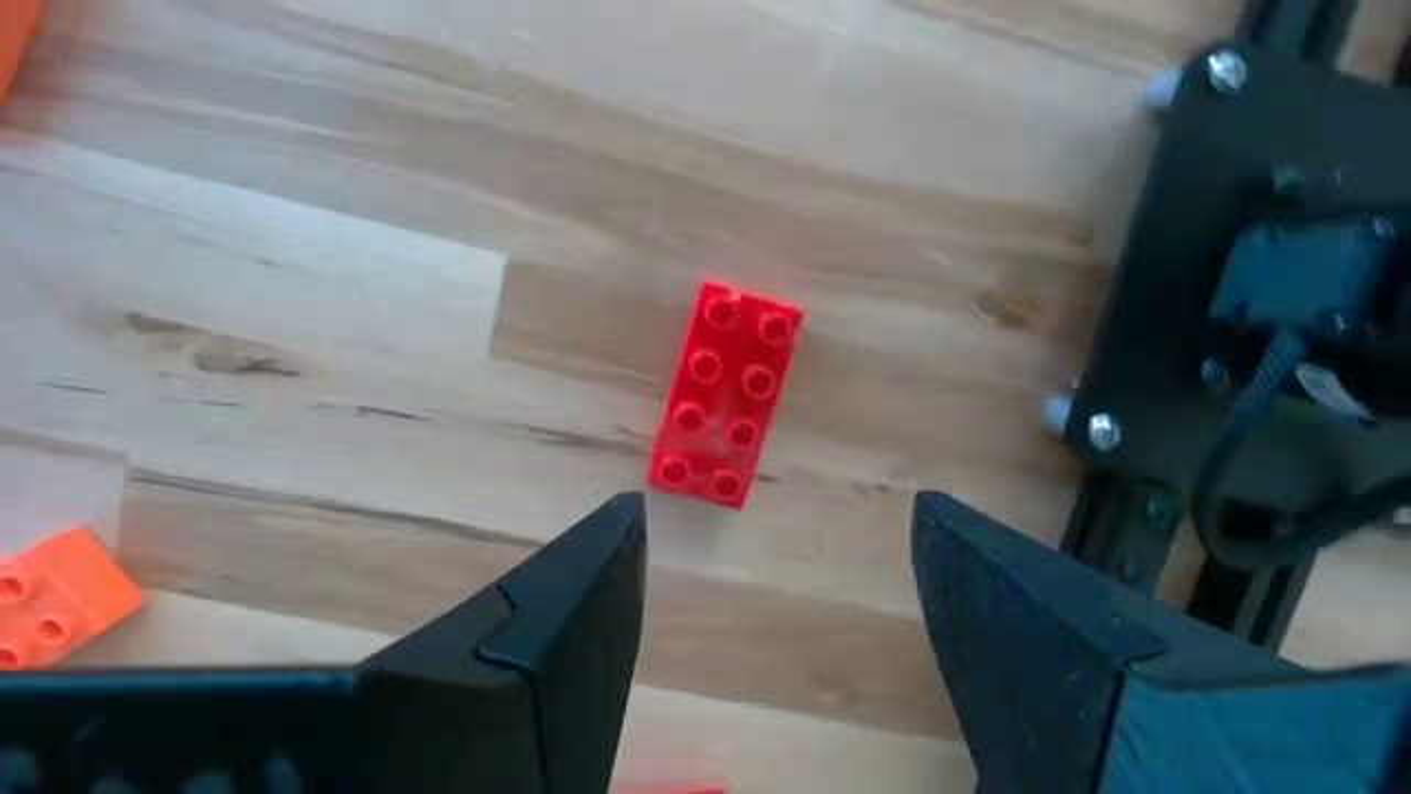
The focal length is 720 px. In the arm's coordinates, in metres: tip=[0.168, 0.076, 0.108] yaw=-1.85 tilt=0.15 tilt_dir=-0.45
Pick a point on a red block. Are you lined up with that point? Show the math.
Red block: at (737, 351)
Spot straight below the gripper: (744, 389)
Error right in the image ≈ -0.002 m
Error up in the image ≈ 0.011 m
Image right, in the arm's axes = (cos(yaw), sin(yaw)) = (cos(-1.85), sin(-1.85)) = (-0.276, -0.961)
Image up, in the arm's axes = (-sin(yaw), cos(yaw)) = (0.961, -0.276)
Move = error right * image right + error up * image up = -0.002 * (-0.276, -0.961) + 0.011 * (0.961, -0.276) = (0.011, -0.001) m
Target = tip + move = (0.168, 0.076) + (0.011, -0.001) = (0.179, 0.075) m
Distance to move = sqrt(0.011^2 + (-0.001)^2) = 0.011 m
Lined up (within 0.02 m)? 0.011 < 0.02, so yes
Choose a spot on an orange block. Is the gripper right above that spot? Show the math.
Orange block: at (71, 594)
Spot straight below the gripper: (744, 389)
Error right in the image ≈ -0.200 m
Error up in the image ≈ -0.061 m
Image right, in the arm's axes = (cos(yaw), sin(yaw)) = (cos(-1.85), sin(-1.85)) = (-0.276, -0.961)
Image up, in the arm's axes = (-sin(yaw), cos(yaw)) = (0.961, -0.276)
Move = error right * image right + error up * image up = -0.200 * (-0.276, -0.961) + (-0.061) * (0.961, -0.276) = (-0.003, 0.209) m
Target = tip + move = (0.168, 0.076) + (-0.003, 0.209) = (0.165, 0.285) m
Distance to move = sqrt((-0.003)^2 + 0.209^2) = 0.209 m
Lined up (within 0.02 m)? 0.209 >= 0.02, so no
